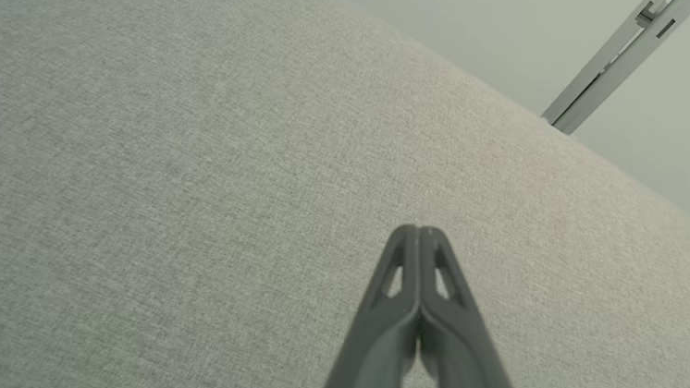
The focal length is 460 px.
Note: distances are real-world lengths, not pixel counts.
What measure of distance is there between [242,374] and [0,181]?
129 millimetres

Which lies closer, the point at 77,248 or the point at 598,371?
the point at 77,248

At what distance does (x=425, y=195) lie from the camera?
29.2 cm

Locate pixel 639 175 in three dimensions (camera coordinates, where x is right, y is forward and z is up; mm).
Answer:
(599, 843, 39)

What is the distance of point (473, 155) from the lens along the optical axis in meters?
0.349

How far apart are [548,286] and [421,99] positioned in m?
0.185

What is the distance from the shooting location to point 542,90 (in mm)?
811

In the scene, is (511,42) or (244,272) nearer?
(244,272)

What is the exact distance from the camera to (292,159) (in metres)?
0.267

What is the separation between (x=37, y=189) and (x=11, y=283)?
4.3cm

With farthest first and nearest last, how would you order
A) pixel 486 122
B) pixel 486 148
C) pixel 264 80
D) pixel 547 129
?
pixel 547 129
pixel 486 122
pixel 486 148
pixel 264 80

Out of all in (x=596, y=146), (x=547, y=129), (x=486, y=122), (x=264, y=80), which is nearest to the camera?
(x=264, y=80)

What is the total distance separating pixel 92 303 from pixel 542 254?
0.868ft

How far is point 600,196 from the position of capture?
40.6cm

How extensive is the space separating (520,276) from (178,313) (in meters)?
0.201

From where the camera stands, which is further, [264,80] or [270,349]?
[264,80]

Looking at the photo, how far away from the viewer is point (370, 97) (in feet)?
1.129

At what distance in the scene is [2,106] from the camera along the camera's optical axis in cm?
22.5

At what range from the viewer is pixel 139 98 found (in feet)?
0.842

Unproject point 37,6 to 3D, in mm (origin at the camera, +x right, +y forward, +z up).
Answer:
(-176, 280, 108)

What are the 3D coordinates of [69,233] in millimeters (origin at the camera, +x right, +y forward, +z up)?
(-113, 198, -16)

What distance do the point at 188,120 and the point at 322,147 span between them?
7.7cm

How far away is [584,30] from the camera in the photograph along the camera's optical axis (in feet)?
2.397
